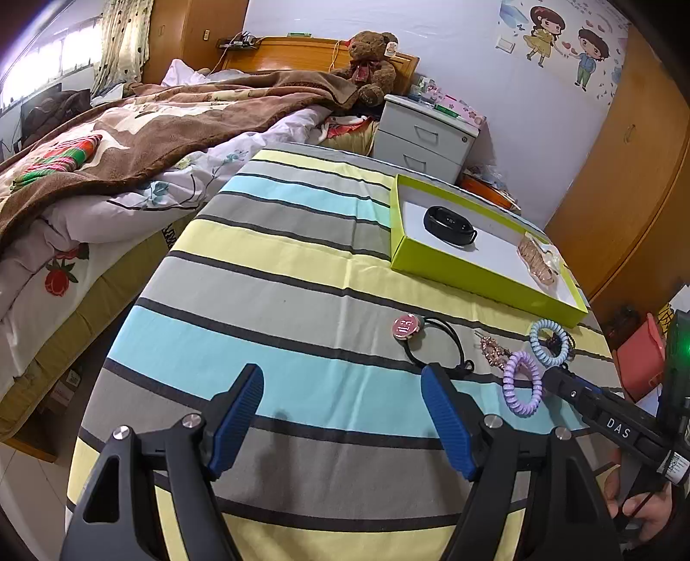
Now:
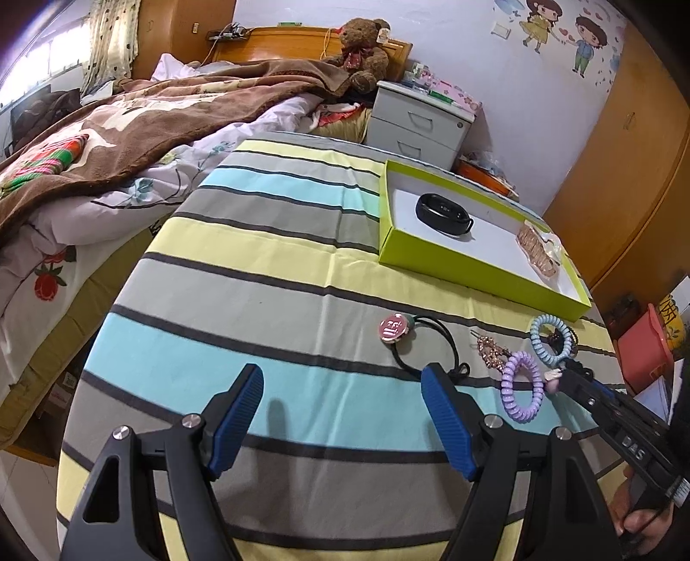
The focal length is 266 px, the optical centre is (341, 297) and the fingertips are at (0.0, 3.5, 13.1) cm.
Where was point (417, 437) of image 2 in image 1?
[428, 425]
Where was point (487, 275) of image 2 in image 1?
[490, 282]
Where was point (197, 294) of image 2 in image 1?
[221, 292]
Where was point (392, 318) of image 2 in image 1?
[404, 317]
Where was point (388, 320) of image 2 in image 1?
[401, 319]
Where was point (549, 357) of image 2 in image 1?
[547, 359]
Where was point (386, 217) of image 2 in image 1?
[397, 227]
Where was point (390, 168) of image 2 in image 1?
[400, 181]
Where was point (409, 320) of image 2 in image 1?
[420, 320]
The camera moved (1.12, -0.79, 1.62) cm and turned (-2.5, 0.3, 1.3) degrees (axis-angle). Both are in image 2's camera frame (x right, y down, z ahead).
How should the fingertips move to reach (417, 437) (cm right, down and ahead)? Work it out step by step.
Same point in image 1: (428, 425)
Lens distortion: noticeable, but triangulation still works here
Corrected for the turn = (428, 425) rotated by (2.5, -0.3, -1.3) degrees = (427, 409)
Shift in y = 409 - 437 = -28 px
Pixels from centre = 409 - 297 = 112 px
Depth = (focal length * move down - pixels from centre * move ahead) / shift = (266 * (-0.79) - 112 * 1.62) / (-28) = (-210.14 - 181.44) / (-28) = -391.58 / (-28) = 14.0 cm
Right of the camera ≈ 4.6 cm
Down from the camera ≈ 8.5 cm
Offset = (right, down, depth) - fingertips = (4.6, 8.5, 14.0) - (0.0, 3.5, 13.1) = (4.6, 5.0, 0.9) cm
Between the fingers? no
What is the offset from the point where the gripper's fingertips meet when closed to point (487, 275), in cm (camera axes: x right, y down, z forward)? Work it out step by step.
Same point in image 1: (490, 282)
Lens distortion: too large to triangulate
Depth ≈ 20.1 cm
Right of the camera ≈ 12.4 cm
Down from the camera ≈ -1.9 cm
Offset = (right, down, depth) - fingertips = (12.4, -1.9, 20.1) - (0.0, 3.5, 13.1) = (12.4, -5.4, 7.0) cm
Between the fingers? no
